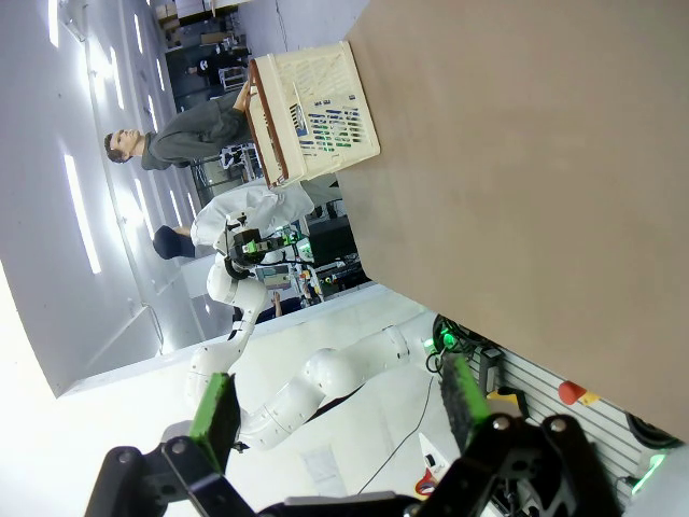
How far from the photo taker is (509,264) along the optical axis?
48.1 centimetres

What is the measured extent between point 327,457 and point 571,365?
1.091m

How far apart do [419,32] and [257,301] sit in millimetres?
783

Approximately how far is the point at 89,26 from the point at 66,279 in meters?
3.408

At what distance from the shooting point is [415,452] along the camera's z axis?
52.77 inches

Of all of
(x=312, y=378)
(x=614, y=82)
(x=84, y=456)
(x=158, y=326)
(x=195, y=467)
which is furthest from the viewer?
(x=158, y=326)

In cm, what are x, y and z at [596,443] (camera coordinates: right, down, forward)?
(45.3, 31.7, 53.8)

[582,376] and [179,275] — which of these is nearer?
[582,376]

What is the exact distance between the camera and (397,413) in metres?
1.323

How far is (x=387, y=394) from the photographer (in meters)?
1.309

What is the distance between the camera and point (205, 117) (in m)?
1.720

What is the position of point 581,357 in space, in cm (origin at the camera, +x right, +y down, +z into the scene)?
(27.5, 10.5, 38.2)

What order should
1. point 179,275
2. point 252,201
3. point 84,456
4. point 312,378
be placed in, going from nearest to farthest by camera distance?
point 312,378 < point 84,456 < point 252,201 < point 179,275

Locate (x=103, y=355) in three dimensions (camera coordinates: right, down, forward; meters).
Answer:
(-1.951, 0.724, 2.648)

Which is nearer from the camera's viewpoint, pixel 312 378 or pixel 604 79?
pixel 604 79

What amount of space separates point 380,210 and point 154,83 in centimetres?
645.1

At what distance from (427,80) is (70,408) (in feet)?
5.367

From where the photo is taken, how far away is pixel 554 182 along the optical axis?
356 mm

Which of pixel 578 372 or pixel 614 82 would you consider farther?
pixel 578 372

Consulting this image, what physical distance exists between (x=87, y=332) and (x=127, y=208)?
1.905 meters

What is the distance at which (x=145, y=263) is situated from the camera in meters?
4.087

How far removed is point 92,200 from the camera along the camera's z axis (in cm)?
314.8

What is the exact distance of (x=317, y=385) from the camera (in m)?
0.916
